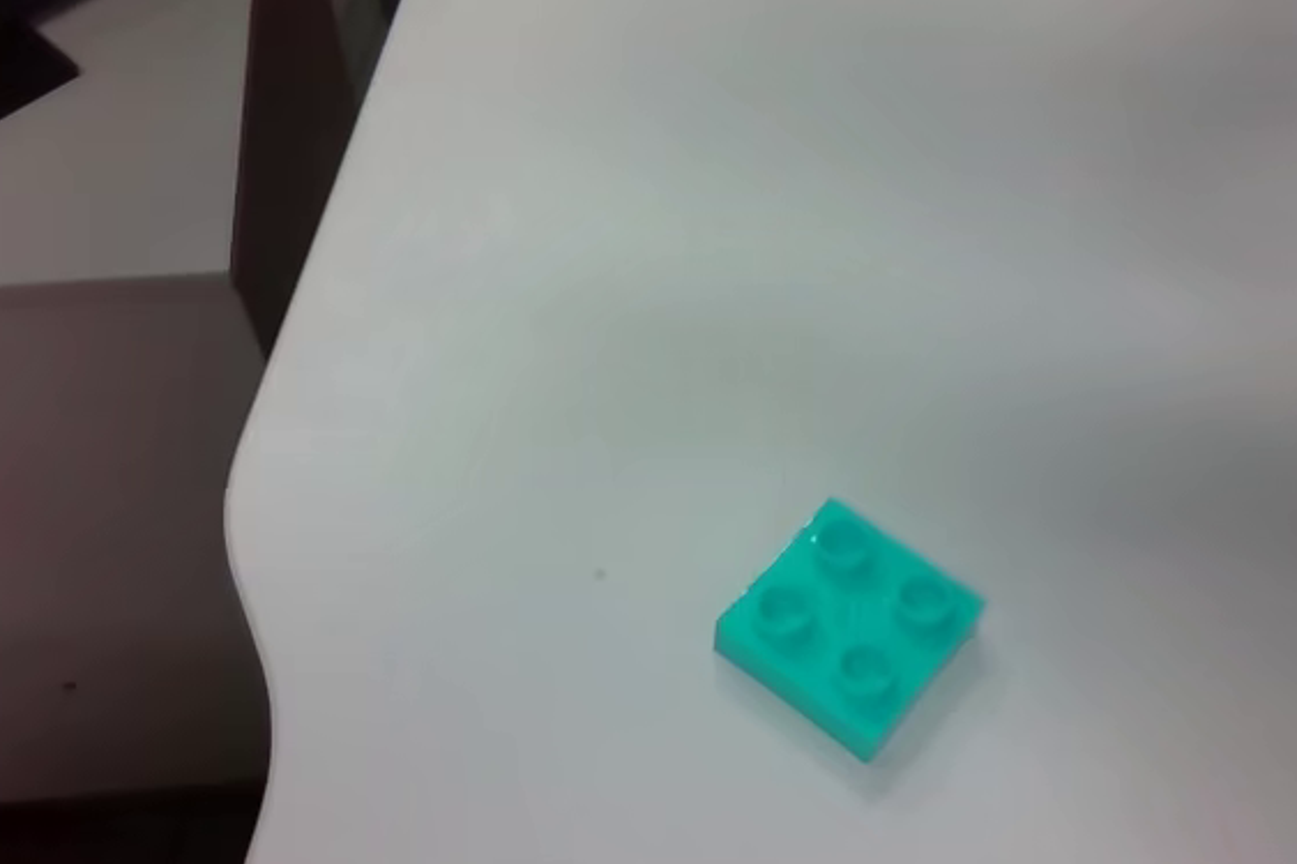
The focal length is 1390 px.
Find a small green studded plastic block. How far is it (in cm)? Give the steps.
Pixel: (846, 625)
Edges: (788, 702), (905, 547)
Size in the image = √((905 - 788)² + (702 - 547)²) = 194 px
True size ≈ 3.1 cm
Distance from the camera = focal length × true size / size in the image = 1390 × 3.1 / 194 = 22.2 cm
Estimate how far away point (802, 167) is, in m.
0.284
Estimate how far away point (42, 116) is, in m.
0.582
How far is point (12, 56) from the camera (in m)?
0.595
